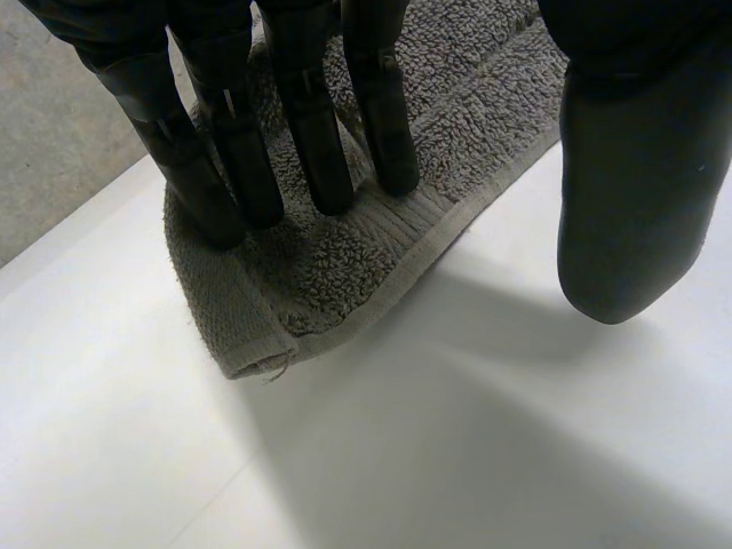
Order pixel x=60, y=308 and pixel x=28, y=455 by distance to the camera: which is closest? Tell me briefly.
Measured from the camera, the closer of pixel x=60, y=308 and pixel x=28, y=455 is pixel x=28, y=455.

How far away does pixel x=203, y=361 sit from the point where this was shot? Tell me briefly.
Seen from the camera, pixel x=203, y=361 lies at a depth of 183 millimetres.

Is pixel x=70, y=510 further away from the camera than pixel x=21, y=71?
Nope

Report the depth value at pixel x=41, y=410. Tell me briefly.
From the lens, pixel x=41, y=410 is about 222 millimetres away.

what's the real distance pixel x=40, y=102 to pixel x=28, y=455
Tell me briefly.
A string stretched from pixel x=40, y=102 to pixel x=28, y=455 would measure 464 millimetres.

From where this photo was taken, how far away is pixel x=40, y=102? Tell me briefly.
Pixel x=40, y=102 is at a depth of 502 millimetres.

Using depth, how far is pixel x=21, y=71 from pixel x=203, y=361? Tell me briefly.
In the real scene, pixel x=21, y=71 and pixel x=203, y=361 are separated by 505 millimetres, point to point.

